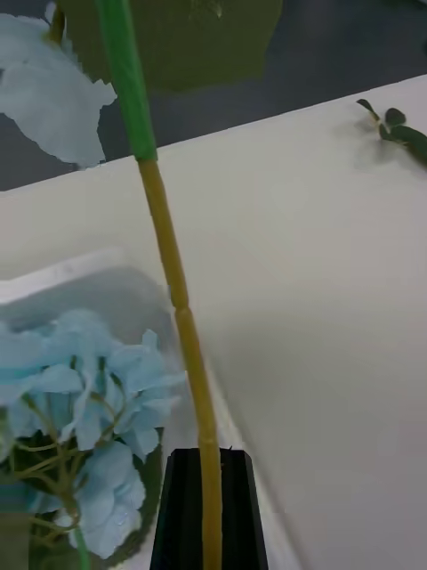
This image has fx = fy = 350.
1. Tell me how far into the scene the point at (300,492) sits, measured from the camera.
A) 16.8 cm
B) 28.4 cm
B) 28.4 cm
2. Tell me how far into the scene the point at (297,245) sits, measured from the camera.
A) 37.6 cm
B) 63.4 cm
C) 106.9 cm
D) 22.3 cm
A) 37.6 cm
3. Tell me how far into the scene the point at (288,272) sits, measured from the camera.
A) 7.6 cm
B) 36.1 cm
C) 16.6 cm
B) 36.1 cm
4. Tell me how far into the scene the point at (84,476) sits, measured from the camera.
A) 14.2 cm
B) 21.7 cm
B) 21.7 cm
